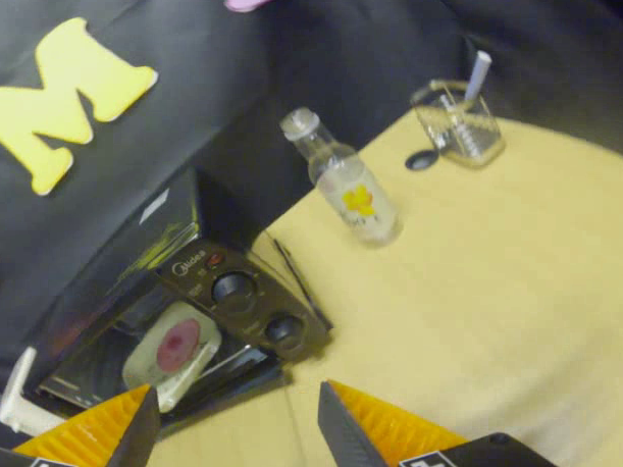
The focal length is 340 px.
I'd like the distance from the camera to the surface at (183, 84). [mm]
approx. 522 mm
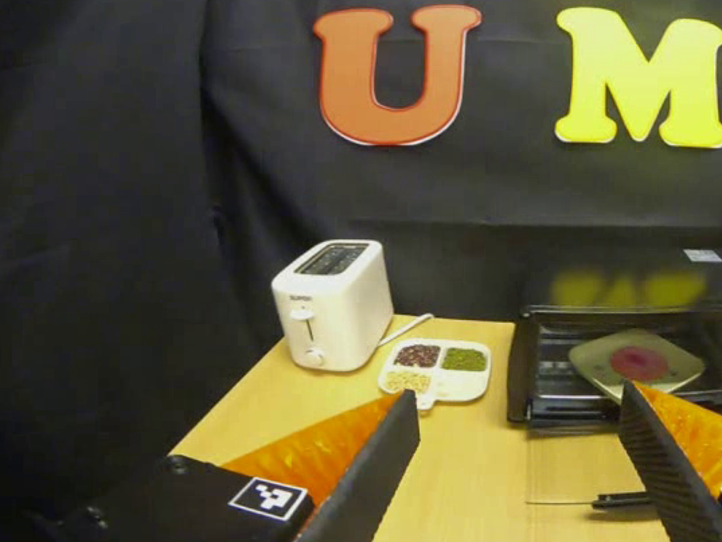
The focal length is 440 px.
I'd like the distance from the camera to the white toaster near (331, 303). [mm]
approx. 547 mm
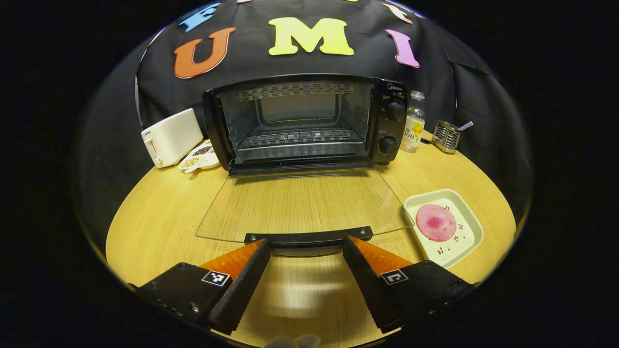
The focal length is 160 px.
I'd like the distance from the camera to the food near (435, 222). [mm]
approx. 150 mm
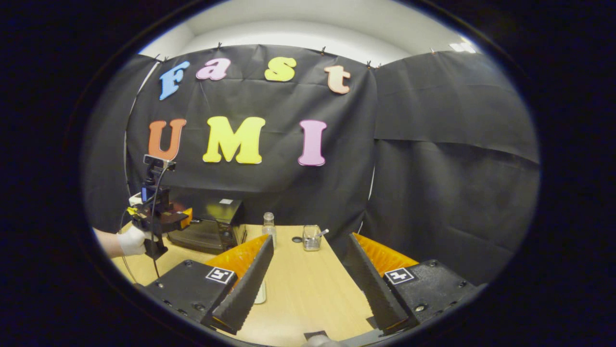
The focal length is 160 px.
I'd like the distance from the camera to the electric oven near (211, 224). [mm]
approx. 417 mm
